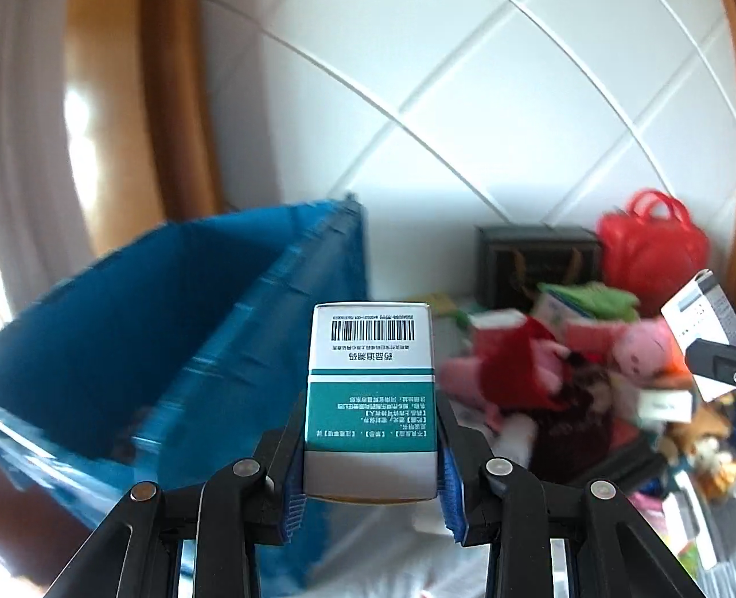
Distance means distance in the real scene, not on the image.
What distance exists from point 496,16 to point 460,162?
38.0cm

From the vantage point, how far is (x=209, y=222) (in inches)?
25.49

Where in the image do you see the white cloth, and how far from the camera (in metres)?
(380, 591), 0.282 metres

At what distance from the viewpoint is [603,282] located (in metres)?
0.673

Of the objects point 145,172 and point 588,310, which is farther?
point 145,172

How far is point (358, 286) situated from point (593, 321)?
37.2 cm

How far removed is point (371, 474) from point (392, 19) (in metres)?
0.852

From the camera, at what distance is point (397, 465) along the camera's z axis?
84 mm

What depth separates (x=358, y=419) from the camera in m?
0.090

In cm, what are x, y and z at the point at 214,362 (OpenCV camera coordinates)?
(-8.3, 3.4, 17.7)

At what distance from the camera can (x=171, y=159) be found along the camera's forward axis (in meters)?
0.694

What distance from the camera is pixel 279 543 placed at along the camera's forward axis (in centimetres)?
6.3

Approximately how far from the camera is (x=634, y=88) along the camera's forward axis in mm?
576

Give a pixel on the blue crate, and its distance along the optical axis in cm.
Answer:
(139,351), 51.9 cm

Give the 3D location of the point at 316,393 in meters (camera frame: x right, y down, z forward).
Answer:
(-0.014, 0.026, 0.094)

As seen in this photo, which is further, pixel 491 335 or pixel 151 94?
pixel 151 94

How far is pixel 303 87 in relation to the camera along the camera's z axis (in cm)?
70.0

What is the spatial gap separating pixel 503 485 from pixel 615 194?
36.77 inches

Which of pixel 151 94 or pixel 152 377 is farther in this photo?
pixel 151 94
